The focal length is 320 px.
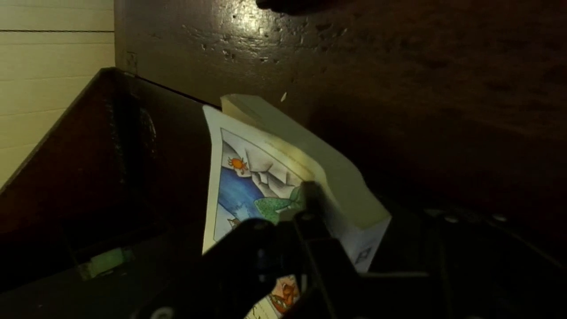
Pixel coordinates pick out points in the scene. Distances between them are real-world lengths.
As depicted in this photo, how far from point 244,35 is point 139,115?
325mm

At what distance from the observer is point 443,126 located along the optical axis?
0.582ft

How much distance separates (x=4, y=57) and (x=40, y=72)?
6.7 centimetres

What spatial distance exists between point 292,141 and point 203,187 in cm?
28.2

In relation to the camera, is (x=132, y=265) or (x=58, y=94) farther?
(x=58, y=94)

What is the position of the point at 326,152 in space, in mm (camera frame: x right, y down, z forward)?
(22, -5, 170)

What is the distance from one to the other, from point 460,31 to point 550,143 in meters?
0.066

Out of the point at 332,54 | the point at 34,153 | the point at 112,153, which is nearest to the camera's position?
the point at 332,54

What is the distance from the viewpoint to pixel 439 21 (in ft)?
0.547

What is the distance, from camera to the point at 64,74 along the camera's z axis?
2.584 ft

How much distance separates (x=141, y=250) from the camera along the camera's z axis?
0.371 m

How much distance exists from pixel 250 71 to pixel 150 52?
0.781 feet

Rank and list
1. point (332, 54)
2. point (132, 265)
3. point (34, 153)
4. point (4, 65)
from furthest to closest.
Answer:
point (4, 65)
point (34, 153)
point (132, 265)
point (332, 54)

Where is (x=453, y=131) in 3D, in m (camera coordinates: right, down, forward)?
(0.090, -0.016, 0.173)

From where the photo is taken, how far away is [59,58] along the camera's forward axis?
0.771 metres

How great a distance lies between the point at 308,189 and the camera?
156 mm

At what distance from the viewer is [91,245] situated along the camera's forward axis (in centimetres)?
52.3

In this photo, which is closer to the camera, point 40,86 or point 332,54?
point 332,54

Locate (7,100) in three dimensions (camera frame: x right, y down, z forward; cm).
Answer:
(-62.2, -13.8, 73.0)

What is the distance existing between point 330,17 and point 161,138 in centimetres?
35.7

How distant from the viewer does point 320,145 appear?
0.571ft

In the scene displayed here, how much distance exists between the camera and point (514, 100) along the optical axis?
14.9 cm

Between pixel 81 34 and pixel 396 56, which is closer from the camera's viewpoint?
pixel 396 56
